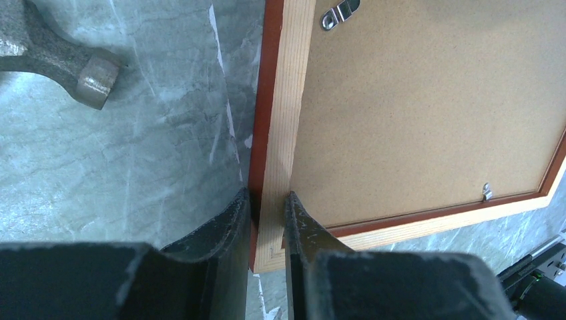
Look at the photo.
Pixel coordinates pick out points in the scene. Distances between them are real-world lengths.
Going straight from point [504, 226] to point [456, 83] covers 23.0 cm.
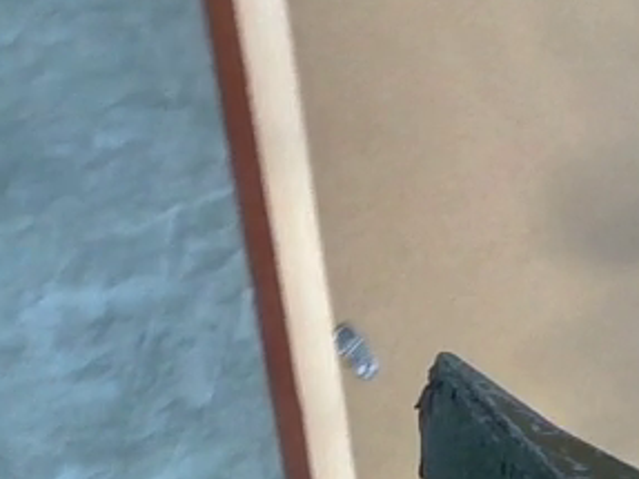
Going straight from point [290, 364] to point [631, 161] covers 14.8 cm.
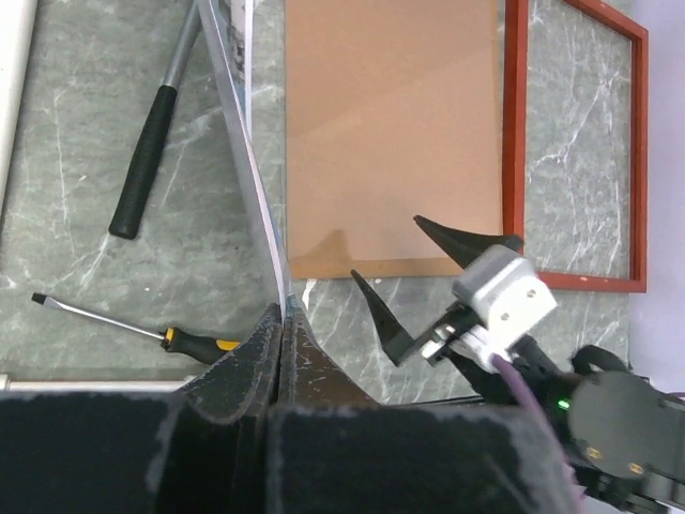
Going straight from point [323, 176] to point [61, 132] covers 23.0 cm.
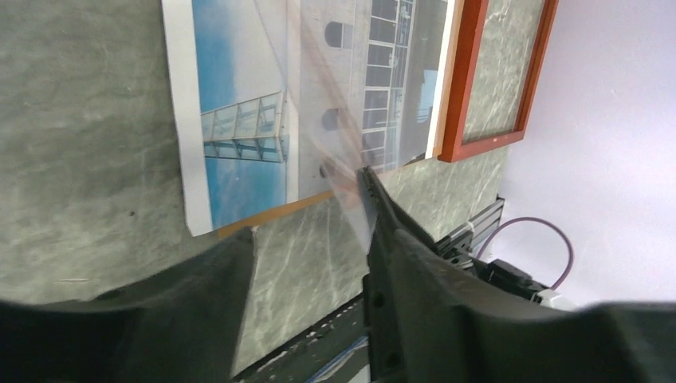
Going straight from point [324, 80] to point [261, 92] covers 5.5 cm.
